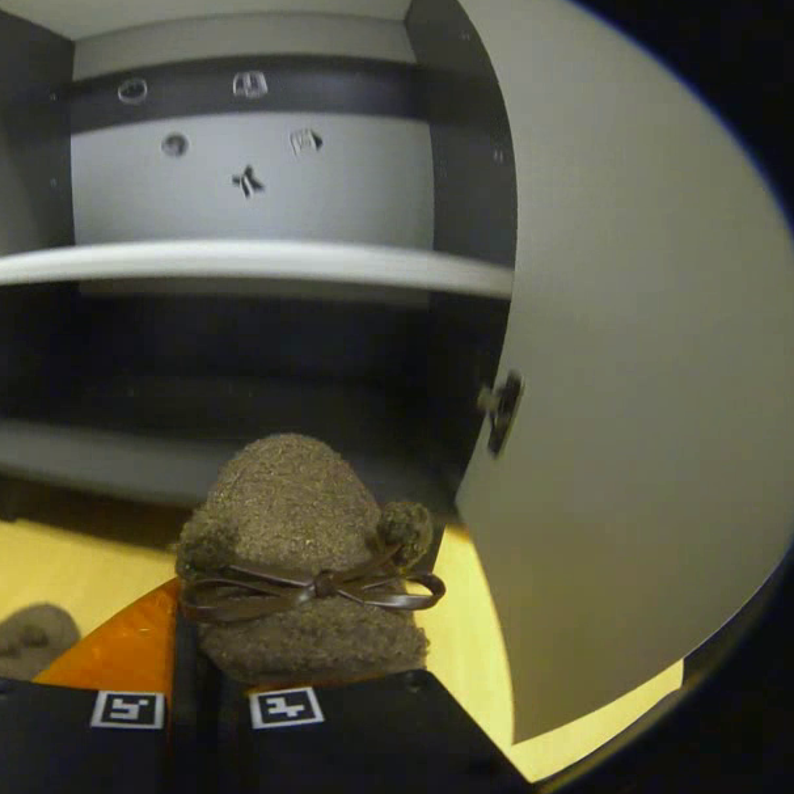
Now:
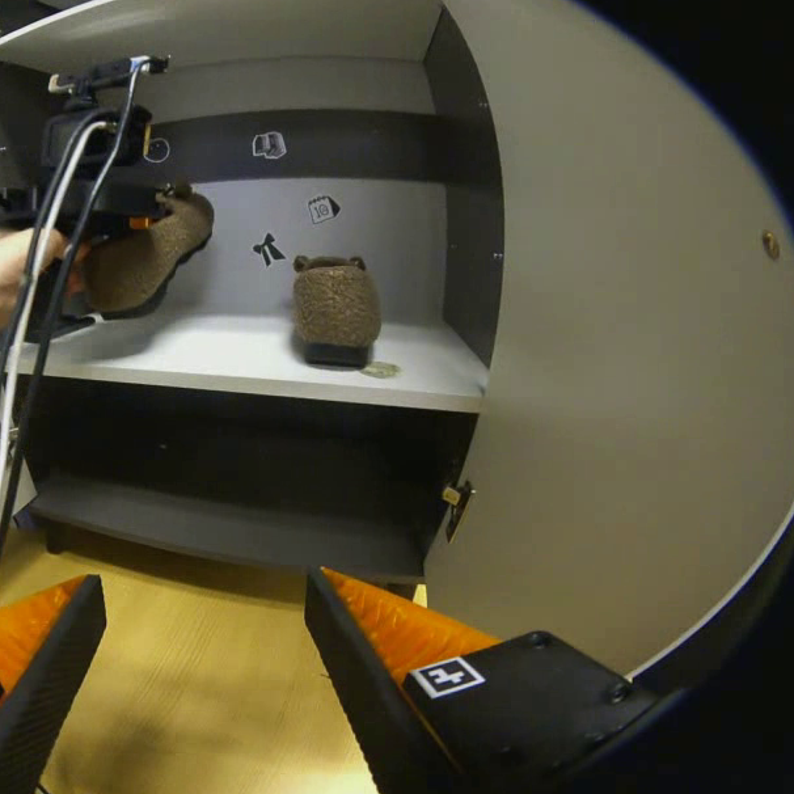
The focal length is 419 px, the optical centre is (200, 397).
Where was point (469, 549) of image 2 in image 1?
[519, 458]
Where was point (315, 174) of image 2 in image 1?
[296, 110]
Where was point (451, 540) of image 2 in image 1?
[498, 455]
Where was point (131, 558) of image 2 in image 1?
[101, 524]
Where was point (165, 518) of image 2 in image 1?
[139, 461]
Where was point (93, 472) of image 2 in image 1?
[53, 419]
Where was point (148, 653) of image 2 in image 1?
hidden
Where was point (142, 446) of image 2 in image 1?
[109, 392]
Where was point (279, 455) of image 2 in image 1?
[267, 397]
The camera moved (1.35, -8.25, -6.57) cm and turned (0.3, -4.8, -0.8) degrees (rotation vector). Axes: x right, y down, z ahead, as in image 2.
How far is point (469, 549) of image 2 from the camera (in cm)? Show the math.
Match in image 1: (519, 458)
Lens distortion: too large to triangulate
Depth ≈ 23.7 cm
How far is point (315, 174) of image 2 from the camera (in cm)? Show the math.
Match in image 1: (296, 110)
Lens distortion: too large to triangulate
Depth ≈ 45.5 cm
